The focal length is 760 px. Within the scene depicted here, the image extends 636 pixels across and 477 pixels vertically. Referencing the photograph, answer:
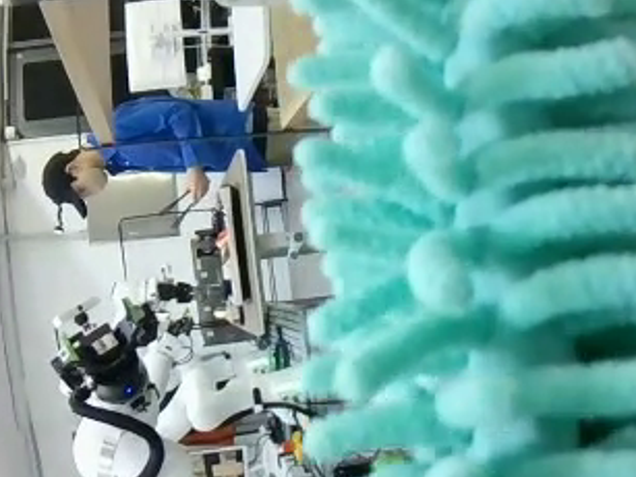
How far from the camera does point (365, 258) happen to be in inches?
4.15

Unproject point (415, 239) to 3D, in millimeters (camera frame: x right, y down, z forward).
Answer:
(13, 0, 101)

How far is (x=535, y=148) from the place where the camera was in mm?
92

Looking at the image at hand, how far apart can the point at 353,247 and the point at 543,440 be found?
3.8 cm

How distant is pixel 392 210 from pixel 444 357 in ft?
0.07

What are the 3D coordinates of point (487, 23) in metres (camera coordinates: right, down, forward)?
(0.022, -0.028, 0.094)

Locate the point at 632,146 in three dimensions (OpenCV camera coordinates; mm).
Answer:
(39, -12, 89)

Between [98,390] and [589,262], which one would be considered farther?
[98,390]

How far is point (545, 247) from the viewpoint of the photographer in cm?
9.3

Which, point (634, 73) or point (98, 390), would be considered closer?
point (634, 73)

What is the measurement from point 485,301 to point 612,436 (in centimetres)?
2.4

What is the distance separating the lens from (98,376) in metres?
0.94

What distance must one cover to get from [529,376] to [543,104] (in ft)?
0.12

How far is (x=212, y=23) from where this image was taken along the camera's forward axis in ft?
14.42

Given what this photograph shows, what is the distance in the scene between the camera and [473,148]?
0.314ft

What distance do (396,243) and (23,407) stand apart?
17.943ft

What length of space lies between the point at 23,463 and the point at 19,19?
3.21 meters

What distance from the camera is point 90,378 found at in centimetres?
94.3

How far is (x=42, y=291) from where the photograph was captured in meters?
5.13

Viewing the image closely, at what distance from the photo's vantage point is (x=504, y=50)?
9.6 centimetres
